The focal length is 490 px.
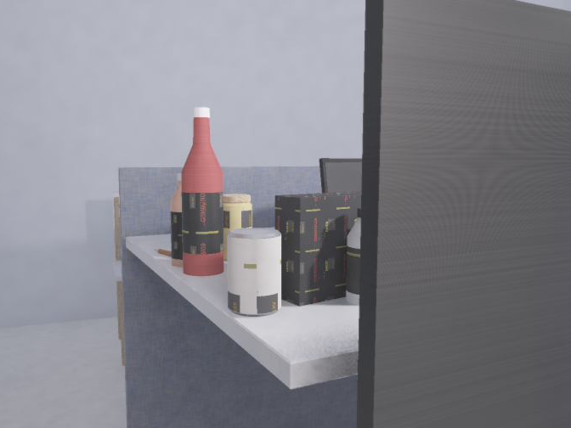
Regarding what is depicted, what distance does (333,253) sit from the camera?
0.72m

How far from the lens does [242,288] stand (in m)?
0.64

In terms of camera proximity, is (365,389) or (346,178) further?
(346,178)

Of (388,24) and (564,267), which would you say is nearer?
(388,24)

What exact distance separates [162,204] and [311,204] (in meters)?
0.77

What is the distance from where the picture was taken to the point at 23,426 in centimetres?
181.4

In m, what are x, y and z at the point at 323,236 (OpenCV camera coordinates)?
(0.054, 0.033, 0.706)

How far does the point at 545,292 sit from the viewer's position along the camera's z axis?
1.463 ft

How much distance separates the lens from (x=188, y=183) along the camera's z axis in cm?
85.3

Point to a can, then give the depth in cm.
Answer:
(254, 271), 63.2 cm

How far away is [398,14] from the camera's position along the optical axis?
34.1cm

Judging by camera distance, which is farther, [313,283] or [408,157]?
[313,283]

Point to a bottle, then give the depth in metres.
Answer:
[202, 203], 0.852 metres

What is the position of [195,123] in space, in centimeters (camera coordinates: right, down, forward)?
(-16.1, -16.2, 86.2)

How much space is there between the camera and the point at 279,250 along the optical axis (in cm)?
65.2

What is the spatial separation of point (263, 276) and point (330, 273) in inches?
4.98

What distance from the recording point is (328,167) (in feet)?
3.27

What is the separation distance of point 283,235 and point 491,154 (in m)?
0.36

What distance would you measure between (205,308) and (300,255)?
173 mm
